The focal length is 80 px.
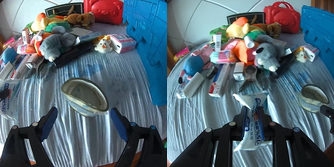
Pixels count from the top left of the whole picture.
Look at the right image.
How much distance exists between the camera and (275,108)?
196mm

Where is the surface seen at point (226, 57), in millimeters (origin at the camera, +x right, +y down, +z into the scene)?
(-80, -87, 247)

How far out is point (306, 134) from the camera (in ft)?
0.456

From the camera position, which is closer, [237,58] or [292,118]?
[292,118]

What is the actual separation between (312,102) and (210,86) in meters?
0.305

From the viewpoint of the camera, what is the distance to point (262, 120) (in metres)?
0.081

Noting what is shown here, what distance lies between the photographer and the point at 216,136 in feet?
0.197

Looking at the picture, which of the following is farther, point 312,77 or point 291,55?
point 291,55

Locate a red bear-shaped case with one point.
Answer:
[282, 18]

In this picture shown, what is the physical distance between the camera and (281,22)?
1.379ft

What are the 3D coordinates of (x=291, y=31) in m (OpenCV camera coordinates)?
(0.331, -0.436, 0.483)

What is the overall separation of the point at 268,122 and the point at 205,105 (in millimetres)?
219

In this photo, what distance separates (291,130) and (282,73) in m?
0.224

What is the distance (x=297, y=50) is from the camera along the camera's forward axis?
0.983ft

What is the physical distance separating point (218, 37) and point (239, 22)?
97mm

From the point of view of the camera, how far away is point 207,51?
29.1cm

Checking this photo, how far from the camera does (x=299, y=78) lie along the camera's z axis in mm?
246

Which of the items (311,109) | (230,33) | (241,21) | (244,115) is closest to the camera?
(244,115)
